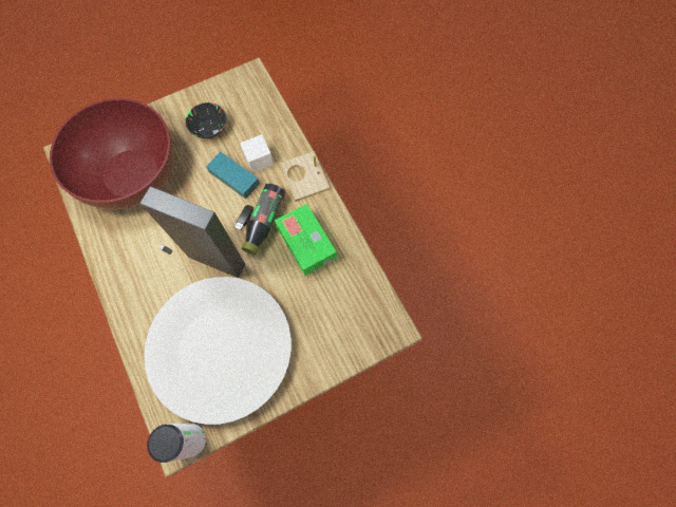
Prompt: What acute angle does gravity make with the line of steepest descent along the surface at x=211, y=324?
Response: 90 deg.

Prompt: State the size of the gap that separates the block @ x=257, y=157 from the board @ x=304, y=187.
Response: 1.4 cm.

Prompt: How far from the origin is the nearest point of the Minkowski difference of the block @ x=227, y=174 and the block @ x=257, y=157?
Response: 0.9 cm.

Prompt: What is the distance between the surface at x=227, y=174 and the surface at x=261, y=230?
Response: 14.9 cm.

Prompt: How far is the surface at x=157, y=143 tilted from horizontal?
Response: 46 deg.

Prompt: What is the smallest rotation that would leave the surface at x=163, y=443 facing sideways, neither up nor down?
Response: 90 deg.

